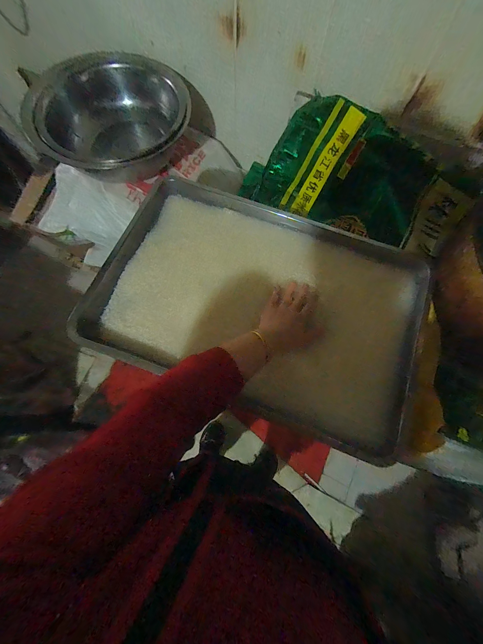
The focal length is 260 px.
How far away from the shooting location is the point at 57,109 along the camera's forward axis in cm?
63.5

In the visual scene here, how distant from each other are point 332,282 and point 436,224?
0.274m

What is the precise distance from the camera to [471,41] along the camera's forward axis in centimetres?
44.7

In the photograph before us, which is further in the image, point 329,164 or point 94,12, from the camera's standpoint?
point 94,12

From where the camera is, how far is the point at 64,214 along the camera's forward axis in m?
0.810

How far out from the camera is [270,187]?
574 mm

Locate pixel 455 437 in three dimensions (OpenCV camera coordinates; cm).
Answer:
(38.0, 20.4, 45.5)

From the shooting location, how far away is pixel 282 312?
455mm

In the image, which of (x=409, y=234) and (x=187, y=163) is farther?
(x=187, y=163)

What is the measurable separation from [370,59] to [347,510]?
1.497 metres

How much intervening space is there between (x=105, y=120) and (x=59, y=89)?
10.7 centimetres

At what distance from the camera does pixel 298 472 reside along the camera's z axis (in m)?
1.132

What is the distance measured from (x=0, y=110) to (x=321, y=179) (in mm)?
1474

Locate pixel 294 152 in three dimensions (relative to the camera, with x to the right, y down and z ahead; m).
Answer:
(0.115, -0.367, 0.553)

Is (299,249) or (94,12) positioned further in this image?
(94,12)

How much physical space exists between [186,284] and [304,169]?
0.368 metres

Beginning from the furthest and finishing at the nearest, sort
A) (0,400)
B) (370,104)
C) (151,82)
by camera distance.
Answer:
(0,400), (151,82), (370,104)

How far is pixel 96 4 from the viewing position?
0.680 m

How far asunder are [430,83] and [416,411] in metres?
0.630

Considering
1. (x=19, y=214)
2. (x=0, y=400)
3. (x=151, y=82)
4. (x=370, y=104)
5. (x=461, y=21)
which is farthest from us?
(x=19, y=214)

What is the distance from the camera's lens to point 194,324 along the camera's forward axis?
0.470 meters

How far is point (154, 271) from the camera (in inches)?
19.88

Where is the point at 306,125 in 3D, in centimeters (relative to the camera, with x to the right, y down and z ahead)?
(13.5, -40.8, 53.1)
